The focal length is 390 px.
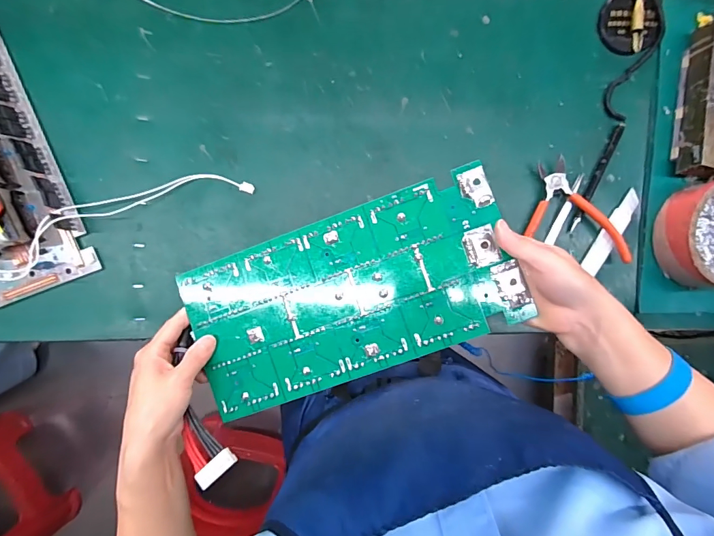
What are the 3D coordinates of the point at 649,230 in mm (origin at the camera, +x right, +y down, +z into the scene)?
(350, -44, 470)

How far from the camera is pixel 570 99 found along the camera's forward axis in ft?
1.54

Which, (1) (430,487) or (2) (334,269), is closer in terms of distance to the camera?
(1) (430,487)

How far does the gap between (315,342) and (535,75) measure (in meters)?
0.40

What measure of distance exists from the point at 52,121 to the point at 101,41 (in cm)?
10.1

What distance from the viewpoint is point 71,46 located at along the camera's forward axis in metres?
0.44

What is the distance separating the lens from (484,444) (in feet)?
0.71

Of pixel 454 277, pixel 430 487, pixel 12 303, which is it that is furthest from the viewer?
pixel 12 303

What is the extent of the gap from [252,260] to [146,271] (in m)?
0.17

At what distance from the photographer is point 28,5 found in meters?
0.44

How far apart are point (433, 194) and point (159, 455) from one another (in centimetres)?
31.1

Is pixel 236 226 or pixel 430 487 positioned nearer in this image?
pixel 430 487

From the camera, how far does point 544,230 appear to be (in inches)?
18.39

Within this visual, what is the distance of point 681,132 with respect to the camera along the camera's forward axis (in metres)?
0.46

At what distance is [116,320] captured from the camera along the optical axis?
44.1 centimetres

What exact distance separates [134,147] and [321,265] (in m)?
0.27

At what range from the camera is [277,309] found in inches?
13.69

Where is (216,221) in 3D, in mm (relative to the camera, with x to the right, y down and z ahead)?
(-158, -50, 447)

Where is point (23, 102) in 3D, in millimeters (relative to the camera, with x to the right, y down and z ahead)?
(-356, -175, 435)

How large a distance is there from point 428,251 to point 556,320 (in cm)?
11.5

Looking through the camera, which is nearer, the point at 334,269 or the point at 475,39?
the point at 334,269

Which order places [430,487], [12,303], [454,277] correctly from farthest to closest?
[12,303] → [454,277] → [430,487]

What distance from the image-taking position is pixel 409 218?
1.120 ft
